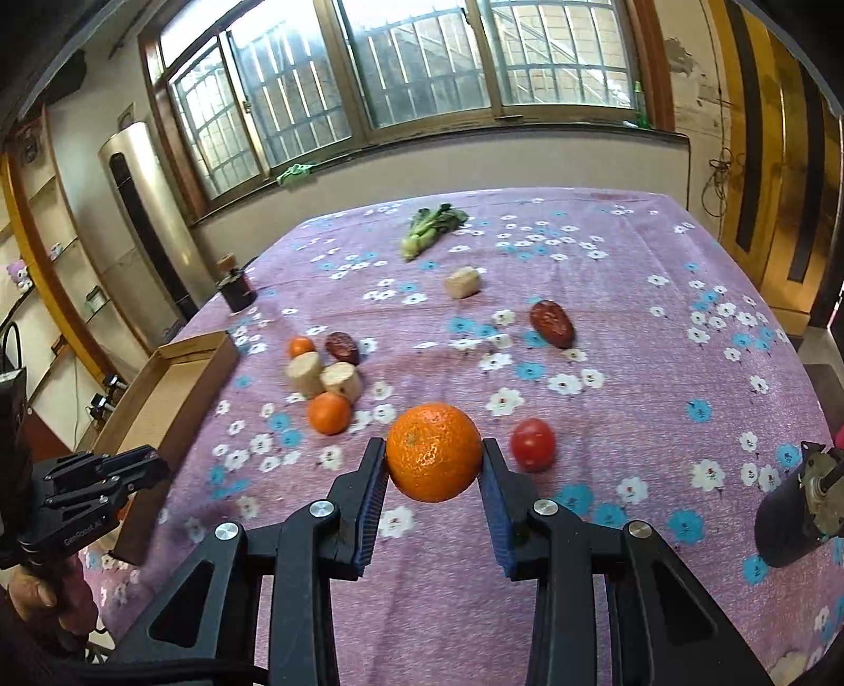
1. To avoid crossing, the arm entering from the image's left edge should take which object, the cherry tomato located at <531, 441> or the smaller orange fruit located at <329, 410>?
The smaller orange fruit
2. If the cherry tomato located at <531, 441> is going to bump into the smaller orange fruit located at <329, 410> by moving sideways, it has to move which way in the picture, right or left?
Left
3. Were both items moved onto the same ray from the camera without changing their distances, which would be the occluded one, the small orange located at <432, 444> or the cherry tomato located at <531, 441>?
The cherry tomato
